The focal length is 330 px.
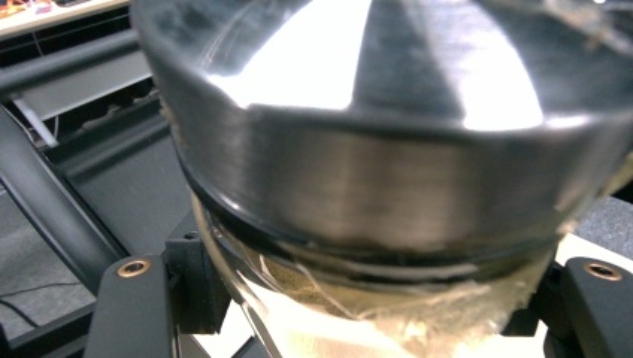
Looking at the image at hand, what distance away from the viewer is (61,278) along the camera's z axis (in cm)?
116.9

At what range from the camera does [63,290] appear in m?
1.13

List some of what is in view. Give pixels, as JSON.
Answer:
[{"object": "jar", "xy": [373, 187]}]

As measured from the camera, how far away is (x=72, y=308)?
3.545 feet

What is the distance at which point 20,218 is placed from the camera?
1.40m

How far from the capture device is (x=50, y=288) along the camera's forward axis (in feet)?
3.73

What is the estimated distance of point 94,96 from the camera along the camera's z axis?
1649mm

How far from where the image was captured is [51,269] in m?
1.20

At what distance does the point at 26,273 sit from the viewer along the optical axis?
3.906ft
